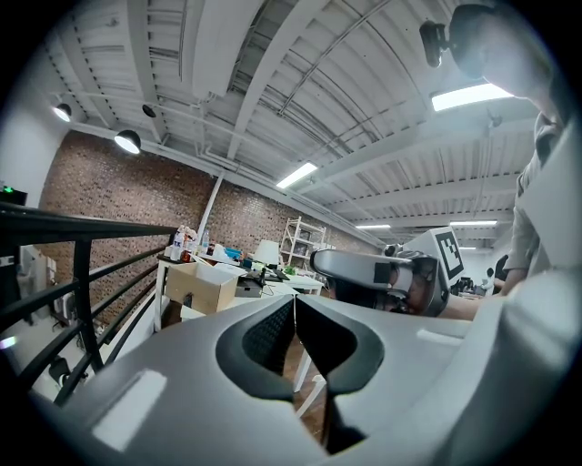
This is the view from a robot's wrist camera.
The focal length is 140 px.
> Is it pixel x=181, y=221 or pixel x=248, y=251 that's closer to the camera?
Pixel x=181, y=221
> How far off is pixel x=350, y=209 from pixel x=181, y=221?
Around 15.1 ft
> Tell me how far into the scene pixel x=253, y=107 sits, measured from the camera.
Around 4.8 ft
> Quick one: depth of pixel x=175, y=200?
Around 8.5 ft
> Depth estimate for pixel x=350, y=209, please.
Around 13.2 ft
